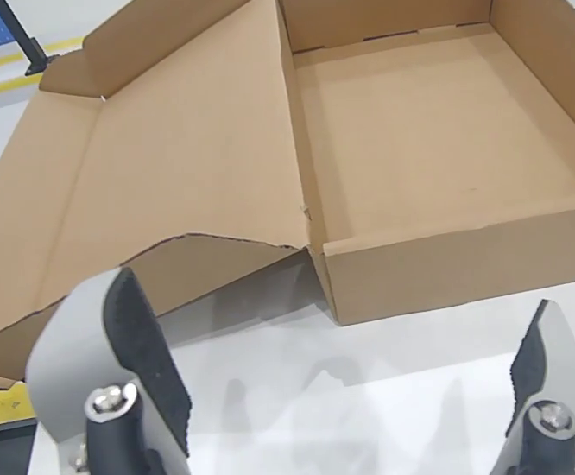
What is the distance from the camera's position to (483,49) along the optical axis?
387 millimetres

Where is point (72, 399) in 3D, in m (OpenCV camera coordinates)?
(-0.047, 0.035, 0.088)

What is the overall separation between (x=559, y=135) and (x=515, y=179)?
6.0 cm

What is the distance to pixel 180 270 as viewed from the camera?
0.617ft

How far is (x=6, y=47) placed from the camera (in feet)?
6.145

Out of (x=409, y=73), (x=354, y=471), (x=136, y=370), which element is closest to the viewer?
(x=136, y=370)

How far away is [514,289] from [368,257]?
0.100 m

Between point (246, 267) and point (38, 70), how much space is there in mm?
2062

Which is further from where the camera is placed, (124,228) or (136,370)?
(124,228)

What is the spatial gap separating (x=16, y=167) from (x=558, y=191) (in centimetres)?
42.6

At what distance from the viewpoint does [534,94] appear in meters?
0.335

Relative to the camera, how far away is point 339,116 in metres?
0.359

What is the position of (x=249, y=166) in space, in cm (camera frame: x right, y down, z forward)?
(-2.1, -4.0, 24.4)

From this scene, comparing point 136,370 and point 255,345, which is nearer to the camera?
point 136,370

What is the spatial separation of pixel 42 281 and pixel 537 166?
36.8cm

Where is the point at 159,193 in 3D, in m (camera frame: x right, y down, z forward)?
(-0.085, -0.029, 0.285)

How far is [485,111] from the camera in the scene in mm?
331

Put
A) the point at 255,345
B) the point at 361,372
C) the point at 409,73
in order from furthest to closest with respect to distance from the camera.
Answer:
the point at 409,73 → the point at 255,345 → the point at 361,372

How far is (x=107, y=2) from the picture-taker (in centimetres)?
179.7

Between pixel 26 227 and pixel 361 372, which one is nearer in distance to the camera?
pixel 361 372

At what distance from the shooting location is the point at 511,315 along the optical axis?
223 millimetres

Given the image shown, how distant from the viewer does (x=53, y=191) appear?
1.189 feet

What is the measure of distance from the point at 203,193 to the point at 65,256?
137 mm
